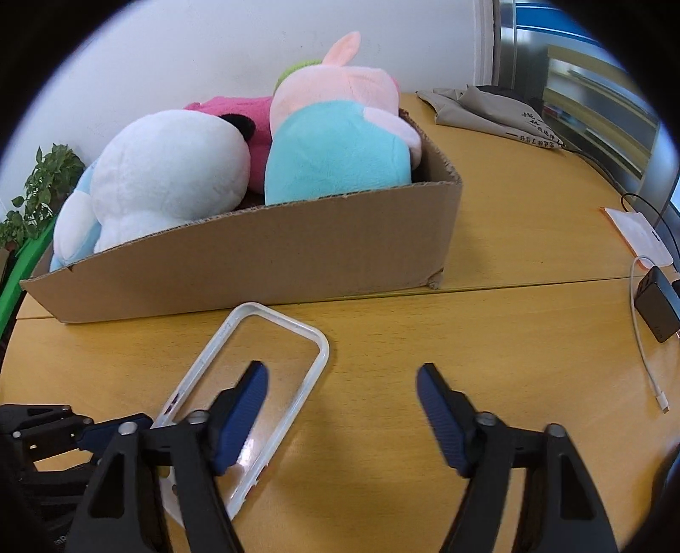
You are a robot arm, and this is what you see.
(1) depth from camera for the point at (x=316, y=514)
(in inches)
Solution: Roughly 3.9 inches from the viewpoint.
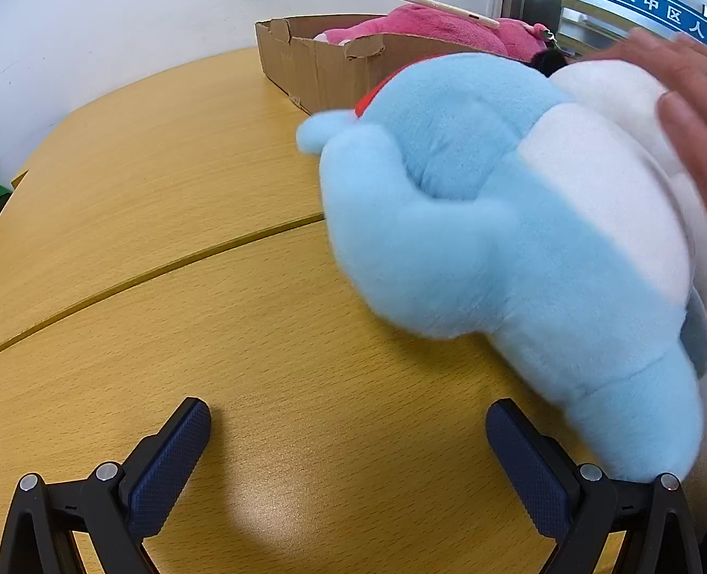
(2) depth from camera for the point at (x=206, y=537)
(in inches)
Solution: Roughly 3.2 inches from the viewpoint.
